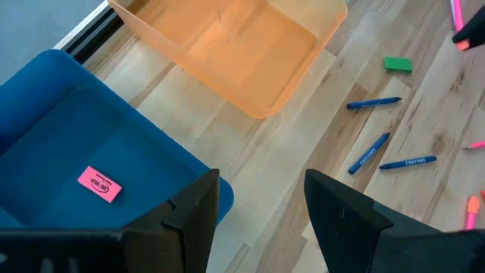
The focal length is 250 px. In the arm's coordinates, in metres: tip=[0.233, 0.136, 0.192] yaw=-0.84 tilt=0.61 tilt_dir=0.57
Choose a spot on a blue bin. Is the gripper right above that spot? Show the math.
Blue bin: pixel (68, 130)
Spot straight below the gripper: (235, 195)
Error right in the image ≈ -0.208 m
Error up in the image ≈ 0.078 m
Image right, in the arm's axes = (cos(yaw), sin(yaw)) = (cos(-0.84), sin(-0.84)) = (0.667, -0.745)
Image up, in the arm's axes = (-sin(yaw), cos(yaw)) = (0.745, 0.667)
Move = error right × image right + error up × image up = -0.208 × (0.667, -0.745) + 0.078 × (0.745, 0.667) = (-0.081, 0.207) m
New position = tip + move = (0.233, 0.136) + (-0.081, 0.207) = (0.152, 0.343) m
Distance to move = √((-0.081)² + 0.207²) = 0.222 m
Lined up (within 0.02 m)? 0.222 ≥ 0.02, so no
